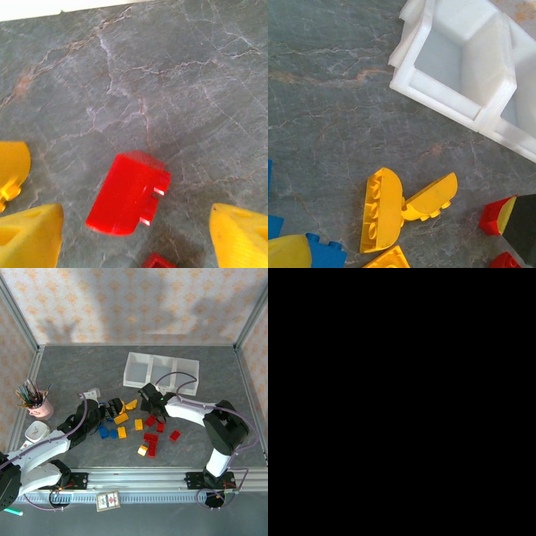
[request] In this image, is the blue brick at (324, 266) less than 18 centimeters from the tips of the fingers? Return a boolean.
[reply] true
